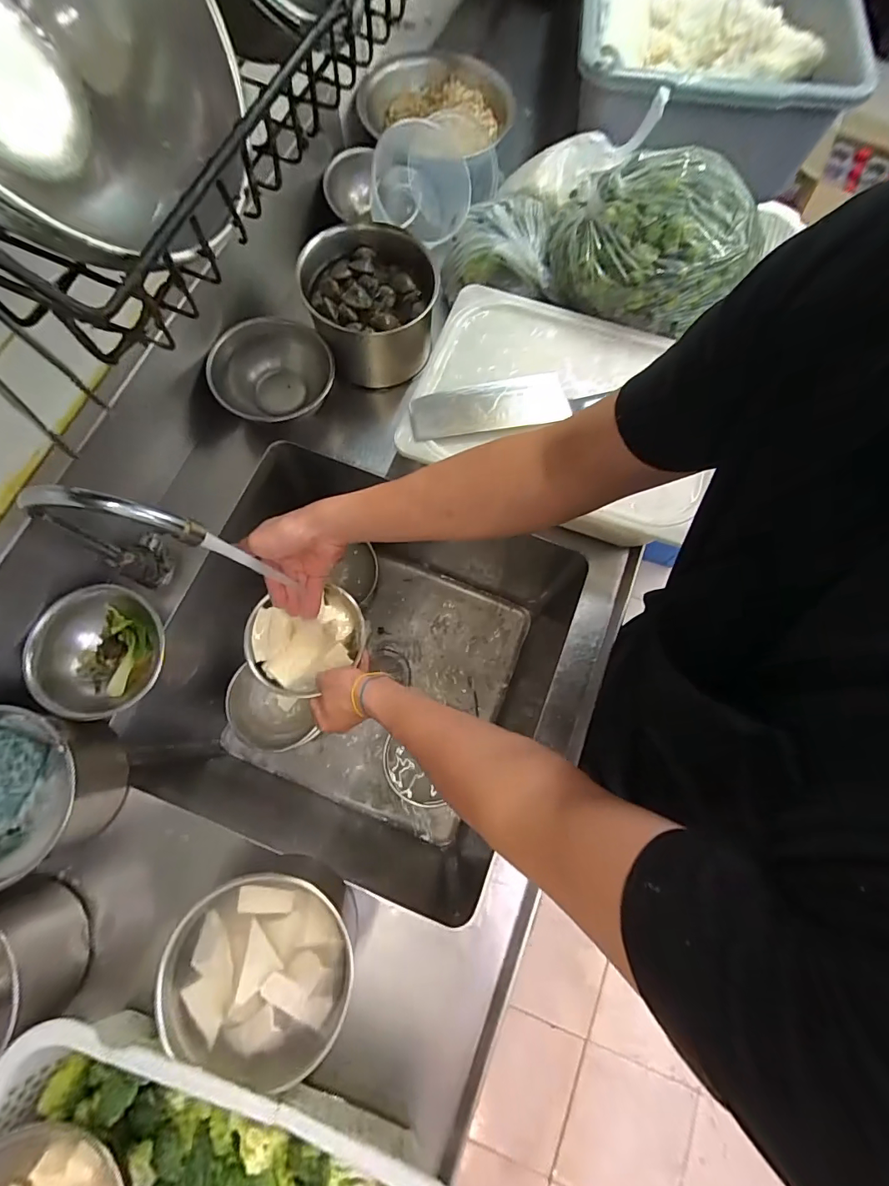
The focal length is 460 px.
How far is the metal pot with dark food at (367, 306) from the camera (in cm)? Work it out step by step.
Edges: (369, 223), (369, 391)
Physical size ≈ 25.3 cm
Apparent size = 391 - 223 = 168 px
Depth = focal length × physical size / apparent size = 460 × 25.3 / 168 = 69.3 cm
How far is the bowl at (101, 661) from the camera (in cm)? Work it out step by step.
Edges: (21, 653), (164, 653)
Physical size ≈ 17.5 cm
Apparent size = 164 - 21 = 143 px
Depth = focal length × physical size / apparent size = 460 × 17.5 / 143 = 56.3 cm
